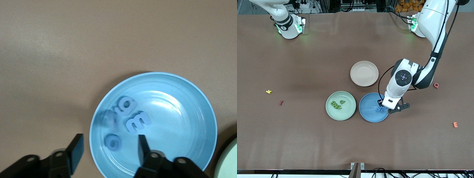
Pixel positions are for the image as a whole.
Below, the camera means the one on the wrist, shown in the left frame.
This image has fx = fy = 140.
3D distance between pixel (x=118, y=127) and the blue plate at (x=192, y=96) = 127mm.
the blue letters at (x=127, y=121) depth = 223mm.
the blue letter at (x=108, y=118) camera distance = 224mm.
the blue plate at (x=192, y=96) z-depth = 222mm.
